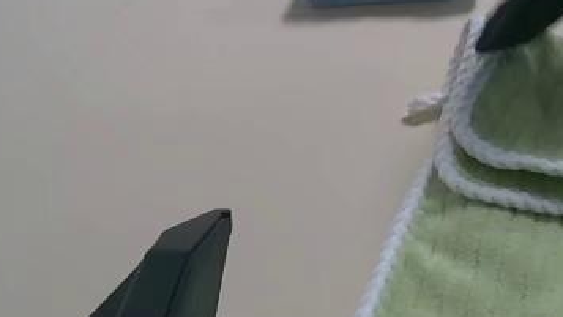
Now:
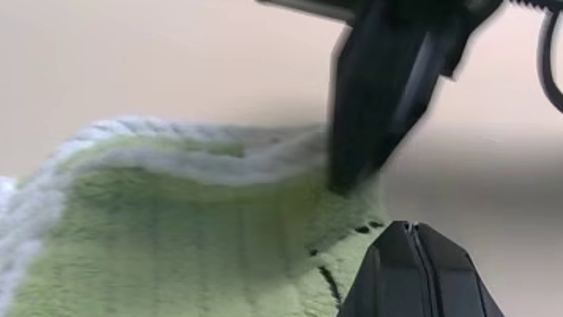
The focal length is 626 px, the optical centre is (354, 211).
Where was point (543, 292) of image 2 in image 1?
out of view
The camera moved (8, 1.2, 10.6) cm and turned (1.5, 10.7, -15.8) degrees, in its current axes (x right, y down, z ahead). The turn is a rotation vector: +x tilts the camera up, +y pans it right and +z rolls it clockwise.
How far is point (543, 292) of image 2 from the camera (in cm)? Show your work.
In image 1: out of view, so can't triangulate
Depth by eye ≈ 26.0 cm
